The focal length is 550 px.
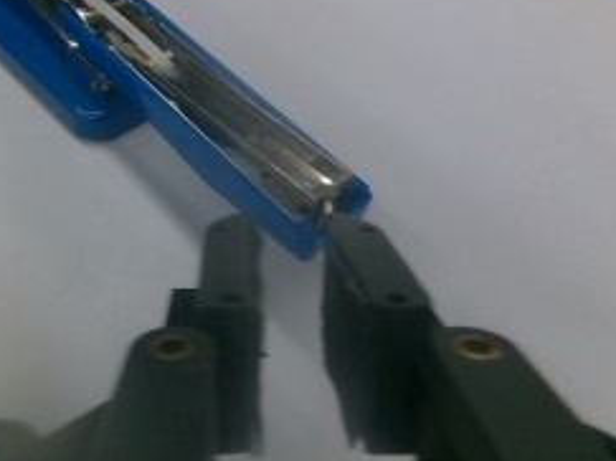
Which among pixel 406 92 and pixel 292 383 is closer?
pixel 292 383

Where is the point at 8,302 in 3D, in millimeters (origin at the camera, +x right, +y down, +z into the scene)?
(-82, 20, 142)

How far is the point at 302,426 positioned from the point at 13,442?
0.092m

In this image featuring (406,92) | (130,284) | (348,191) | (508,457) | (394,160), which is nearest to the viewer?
(508,457)

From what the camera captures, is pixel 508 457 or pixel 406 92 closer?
pixel 508 457

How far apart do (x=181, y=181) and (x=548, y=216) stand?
124 millimetres

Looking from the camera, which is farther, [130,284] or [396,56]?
[396,56]

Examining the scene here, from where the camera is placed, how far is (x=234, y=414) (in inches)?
3.19

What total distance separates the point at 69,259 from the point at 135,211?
0.082ft

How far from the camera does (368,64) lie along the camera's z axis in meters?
0.224

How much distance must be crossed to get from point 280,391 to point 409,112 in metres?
0.119

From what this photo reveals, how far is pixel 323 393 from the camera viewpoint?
0.483ft

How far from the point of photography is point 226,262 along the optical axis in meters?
0.088

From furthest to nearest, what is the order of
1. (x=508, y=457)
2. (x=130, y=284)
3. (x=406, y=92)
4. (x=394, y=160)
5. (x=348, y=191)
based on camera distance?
(x=406, y=92) > (x=394, y=160) > (x=130, y=284) > (x=348, y=191) > (x=508, y=457)

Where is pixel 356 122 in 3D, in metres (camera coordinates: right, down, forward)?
(0.017, -0.039, 0.204)

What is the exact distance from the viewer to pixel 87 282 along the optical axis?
5.91 inches

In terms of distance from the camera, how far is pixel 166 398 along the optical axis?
6.3cm

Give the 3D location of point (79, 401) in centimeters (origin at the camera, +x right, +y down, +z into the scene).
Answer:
(-5.7, 4.3, 13.3)

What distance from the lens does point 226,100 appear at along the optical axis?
0.494 ft

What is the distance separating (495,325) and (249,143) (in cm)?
9.0

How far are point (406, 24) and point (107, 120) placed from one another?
0.455ft

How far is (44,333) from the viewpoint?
140mm

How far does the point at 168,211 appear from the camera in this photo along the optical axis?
168 mm
